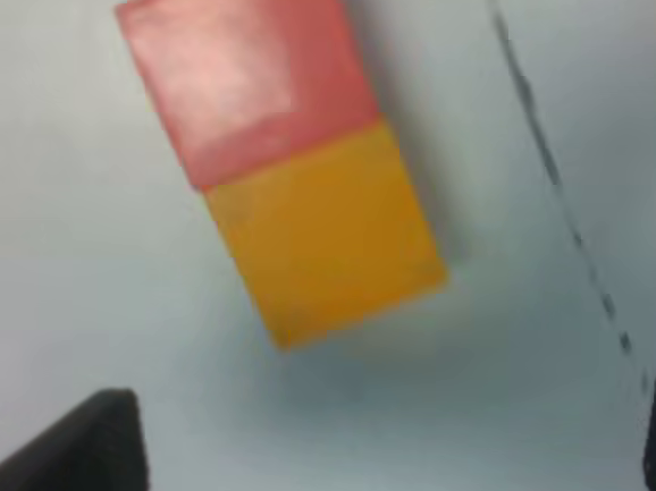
The side-to-side move that centers the gripper on the red block near 233,94 is 2.8cm to the left.
In the wrist view, the vertical jog that puts the tool tip in line with the yellow block near 326,233 is 2.5cm up.
The side of the gripper that the yellow block near 326,233 is on is the left.
